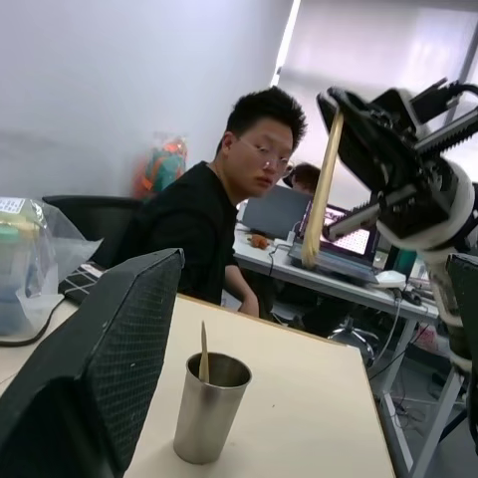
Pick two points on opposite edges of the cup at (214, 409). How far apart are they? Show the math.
True span ≈ 4.9 cm
Endpoints: (182, 404), (235, 413)
Span in pixels = √((235 - 182)² + (413 - 404)²) = 54 px
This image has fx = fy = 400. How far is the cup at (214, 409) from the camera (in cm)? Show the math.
Depth = focal length × true span / span in pixels = 400 × 4.9 / 54 = 36.3 cm
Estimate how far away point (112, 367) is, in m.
0.063
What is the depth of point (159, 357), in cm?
8.6
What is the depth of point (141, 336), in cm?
7.4
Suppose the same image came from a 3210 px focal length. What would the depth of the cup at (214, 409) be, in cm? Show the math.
Depth = focal length × true span / span in pixels = 3210 × 4.9 / 54 = 291.3 cm
